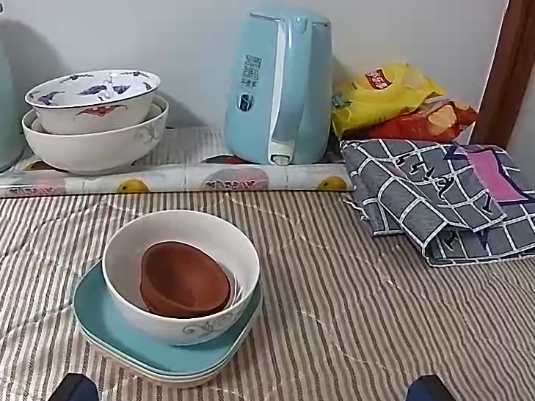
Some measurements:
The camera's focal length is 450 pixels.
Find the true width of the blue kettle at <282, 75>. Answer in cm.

Approximately 13.0 cm.

